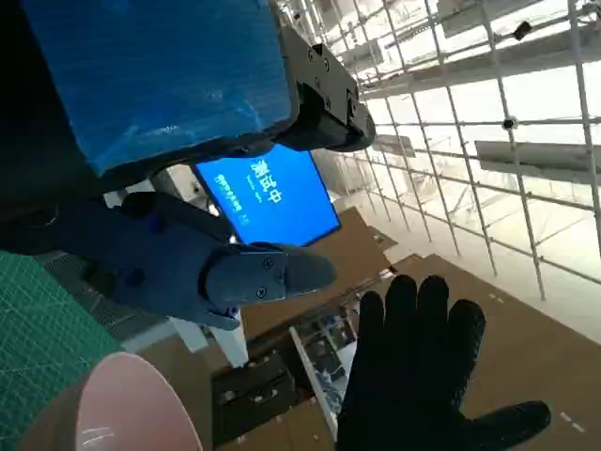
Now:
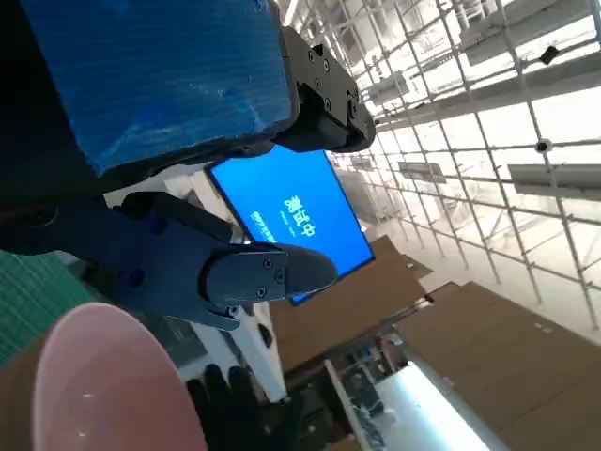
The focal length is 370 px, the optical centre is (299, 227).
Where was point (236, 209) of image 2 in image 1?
[201, 174]
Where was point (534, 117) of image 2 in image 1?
[503, 94]
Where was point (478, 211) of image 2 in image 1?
[444, 186]
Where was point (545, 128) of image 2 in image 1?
[512, 105]
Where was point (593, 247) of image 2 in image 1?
[546, 224]
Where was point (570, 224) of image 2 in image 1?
[528, 200]
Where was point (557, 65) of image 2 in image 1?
[529, 42]
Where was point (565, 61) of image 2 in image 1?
[537, 38]
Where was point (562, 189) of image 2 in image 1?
[524, 167]
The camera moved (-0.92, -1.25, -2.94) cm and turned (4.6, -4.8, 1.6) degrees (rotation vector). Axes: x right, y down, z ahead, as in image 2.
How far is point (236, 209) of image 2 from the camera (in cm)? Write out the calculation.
In image 1: (201, 174)
Lens distortion: small
With the camera's turn undone = (201, 174) rotated by (-4.6, 4.8, -1.6) degrees = (233, 207)
Parallax in x = 233 - 236 = -3 px, too small to triangulate
Depth by eye ≈ 120.3 cm
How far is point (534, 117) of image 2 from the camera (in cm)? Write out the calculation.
In image 1: (503, 94)
Lens distortion: small
With the camera's turn undone = (503, 94) rotated by (-4.6, 4.8, -1.6) degrees = (536, 115)
Parallax in x = 536 - 534 = 2 px, too small to triangulate
Depth by eye ≈ 282.9 cm
